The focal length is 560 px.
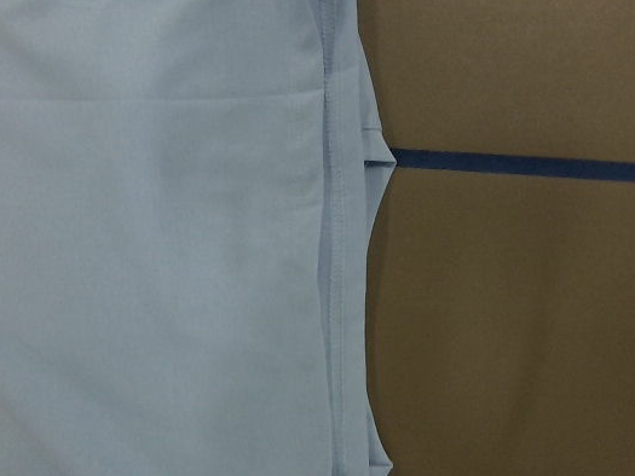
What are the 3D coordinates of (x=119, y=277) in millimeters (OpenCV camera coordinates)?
(-110, 22, 317)

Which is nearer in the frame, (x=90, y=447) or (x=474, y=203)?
(x=474, y=203)

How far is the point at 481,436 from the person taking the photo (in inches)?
11.18

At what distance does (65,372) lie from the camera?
321 millimetres

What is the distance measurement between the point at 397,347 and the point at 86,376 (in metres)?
0.174

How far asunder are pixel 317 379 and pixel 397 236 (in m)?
0.087

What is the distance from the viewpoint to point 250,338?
0.304 metres

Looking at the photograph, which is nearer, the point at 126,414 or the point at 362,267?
the point at 362,267

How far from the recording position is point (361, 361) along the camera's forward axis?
0.293m

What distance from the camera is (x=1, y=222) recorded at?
330 millimetres

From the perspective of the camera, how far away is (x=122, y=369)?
316 millimetres

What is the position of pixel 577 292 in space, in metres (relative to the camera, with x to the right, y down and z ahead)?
(0.132, 0.028, 0.277)

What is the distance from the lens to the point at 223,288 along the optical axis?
306mm

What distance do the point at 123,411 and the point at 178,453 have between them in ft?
0.126

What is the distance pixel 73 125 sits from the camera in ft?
1.062

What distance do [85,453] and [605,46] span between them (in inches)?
13.92

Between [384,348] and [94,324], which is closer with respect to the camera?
[384,348]

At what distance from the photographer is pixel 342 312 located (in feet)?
0.966

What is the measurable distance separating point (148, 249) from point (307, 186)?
9.6cm

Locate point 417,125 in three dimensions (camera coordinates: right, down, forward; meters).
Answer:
(0.053, -0.060, 0.292)

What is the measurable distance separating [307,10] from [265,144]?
0.076 meters
